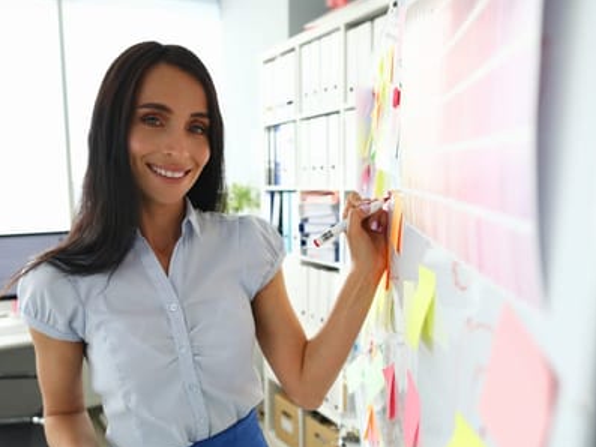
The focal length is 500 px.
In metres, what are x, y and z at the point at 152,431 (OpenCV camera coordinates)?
(-0.28, 0.39, 0.93)

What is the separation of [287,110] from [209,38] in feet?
4.12

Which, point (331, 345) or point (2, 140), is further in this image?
point (2, 140)

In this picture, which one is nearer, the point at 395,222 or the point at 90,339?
the point at 395,222

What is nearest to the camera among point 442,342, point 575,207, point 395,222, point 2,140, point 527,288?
point 575,207

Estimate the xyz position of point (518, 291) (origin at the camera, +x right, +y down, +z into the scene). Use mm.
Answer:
(127, 40, 294)

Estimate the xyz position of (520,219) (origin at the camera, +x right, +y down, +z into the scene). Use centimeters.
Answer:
(12, 0, 28)

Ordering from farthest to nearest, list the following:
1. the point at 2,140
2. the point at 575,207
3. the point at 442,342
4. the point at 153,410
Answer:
the point at 2,140 → the point at 153,410 → the point at 442,342 → the point at 575,207

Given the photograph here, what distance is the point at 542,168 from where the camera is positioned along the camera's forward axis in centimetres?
26

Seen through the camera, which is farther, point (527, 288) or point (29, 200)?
point (29, 200)

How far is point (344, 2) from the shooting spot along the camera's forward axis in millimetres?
2322

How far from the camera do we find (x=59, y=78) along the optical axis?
2917 millimetres

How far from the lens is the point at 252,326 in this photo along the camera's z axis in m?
1.03

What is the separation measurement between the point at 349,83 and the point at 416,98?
1.54 metres

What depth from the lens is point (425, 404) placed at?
0.53m

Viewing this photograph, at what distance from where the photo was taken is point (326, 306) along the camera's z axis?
7.36ft

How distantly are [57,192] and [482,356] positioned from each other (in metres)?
3.02

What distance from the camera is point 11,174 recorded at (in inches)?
110

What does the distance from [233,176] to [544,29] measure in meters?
3.23

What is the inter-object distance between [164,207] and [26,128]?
224 cm

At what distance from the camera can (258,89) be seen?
2.92 metres

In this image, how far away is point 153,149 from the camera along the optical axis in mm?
952

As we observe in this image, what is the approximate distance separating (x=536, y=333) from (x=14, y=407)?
129 inches
